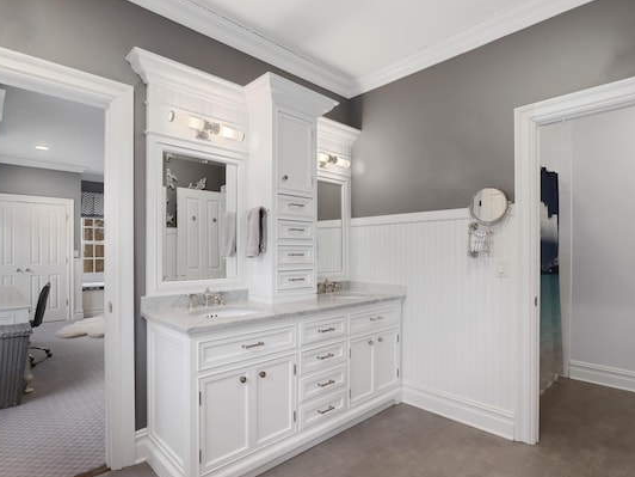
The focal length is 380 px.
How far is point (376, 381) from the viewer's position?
2.94 meters

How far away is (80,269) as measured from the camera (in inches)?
265

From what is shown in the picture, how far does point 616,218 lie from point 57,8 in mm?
4536

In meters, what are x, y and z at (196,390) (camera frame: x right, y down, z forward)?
(-0.61, 0.77, 1.89)

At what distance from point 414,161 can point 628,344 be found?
256 cm

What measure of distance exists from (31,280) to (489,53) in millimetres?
7150

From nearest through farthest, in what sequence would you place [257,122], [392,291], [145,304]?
[145,304]
[257,122]
[392,291]

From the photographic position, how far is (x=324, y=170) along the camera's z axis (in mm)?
3437

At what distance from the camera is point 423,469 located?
220cm

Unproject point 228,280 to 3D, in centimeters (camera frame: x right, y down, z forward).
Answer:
(-65, 31, 274)

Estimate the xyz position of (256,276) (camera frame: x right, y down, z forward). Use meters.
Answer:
(-0.45, 0.28, 2.76)

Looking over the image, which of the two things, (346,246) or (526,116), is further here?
(346,246)

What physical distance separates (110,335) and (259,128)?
167 cm

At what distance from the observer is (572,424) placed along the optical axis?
2.73 metres

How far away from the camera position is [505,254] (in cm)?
266

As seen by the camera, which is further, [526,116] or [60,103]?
[60,103]

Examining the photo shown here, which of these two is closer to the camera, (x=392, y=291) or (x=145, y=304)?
(x=145, y=304)

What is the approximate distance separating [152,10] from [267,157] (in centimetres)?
114

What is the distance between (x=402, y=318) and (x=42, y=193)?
20.7ft

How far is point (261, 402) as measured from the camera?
217 cm

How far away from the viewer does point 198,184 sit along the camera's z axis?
2.63 m

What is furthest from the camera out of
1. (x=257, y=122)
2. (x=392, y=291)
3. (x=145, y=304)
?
(x=392, y=291)

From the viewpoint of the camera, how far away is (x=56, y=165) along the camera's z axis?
632 cm
